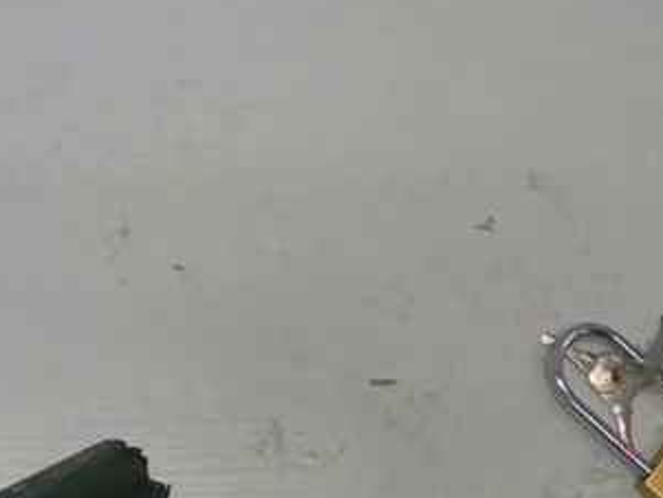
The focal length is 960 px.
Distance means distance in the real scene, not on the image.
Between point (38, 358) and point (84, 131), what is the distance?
0.329ft

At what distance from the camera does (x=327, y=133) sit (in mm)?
449

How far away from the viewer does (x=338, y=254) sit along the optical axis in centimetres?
42.8

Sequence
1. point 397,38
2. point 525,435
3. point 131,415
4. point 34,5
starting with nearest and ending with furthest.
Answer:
point 131,415
point 525,435
point 34,5
point 397,38

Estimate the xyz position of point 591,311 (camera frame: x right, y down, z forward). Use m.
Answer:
(0.124, 0.029, 0.442)

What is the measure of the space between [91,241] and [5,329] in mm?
49

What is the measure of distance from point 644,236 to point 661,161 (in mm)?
45

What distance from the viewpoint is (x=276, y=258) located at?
0.42 meters

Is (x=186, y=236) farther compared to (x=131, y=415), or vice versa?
(x=186, y=236)

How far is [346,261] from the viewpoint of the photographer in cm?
42.8

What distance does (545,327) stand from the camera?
17.10 inches

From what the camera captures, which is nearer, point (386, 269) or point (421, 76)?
point (386, 269)

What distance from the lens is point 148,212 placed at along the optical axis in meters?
0.42

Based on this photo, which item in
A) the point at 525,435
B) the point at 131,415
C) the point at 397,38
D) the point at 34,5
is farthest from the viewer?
the point at 397,38

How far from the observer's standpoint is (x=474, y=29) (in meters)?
0.49

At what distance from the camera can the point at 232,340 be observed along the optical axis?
1.328 feet

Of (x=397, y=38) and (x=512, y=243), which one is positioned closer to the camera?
(x=512, y=243)

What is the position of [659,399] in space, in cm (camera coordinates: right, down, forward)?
(15.5, 7.1, 43.2)

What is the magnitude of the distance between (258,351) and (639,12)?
28.1 centimetres

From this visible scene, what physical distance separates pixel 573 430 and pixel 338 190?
0.15 metres

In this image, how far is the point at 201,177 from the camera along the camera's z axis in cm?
42.9

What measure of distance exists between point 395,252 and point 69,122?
0.15m

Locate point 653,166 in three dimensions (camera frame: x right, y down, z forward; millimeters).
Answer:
(165, -43, 478)
